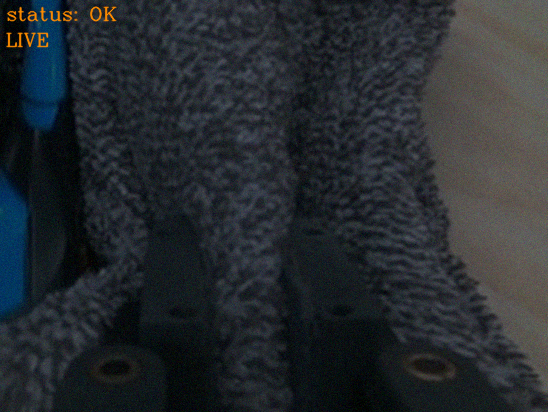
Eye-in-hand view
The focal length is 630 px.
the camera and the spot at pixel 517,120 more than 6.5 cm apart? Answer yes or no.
Yes
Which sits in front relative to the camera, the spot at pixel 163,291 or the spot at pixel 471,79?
spot at pixel 163,291
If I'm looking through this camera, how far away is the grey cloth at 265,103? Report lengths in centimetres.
8.7
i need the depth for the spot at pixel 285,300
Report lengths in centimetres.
7.7
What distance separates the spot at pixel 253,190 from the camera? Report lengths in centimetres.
8.2
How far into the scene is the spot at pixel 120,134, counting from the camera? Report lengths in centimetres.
10.6
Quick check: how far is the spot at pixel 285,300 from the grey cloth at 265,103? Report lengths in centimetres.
2.8
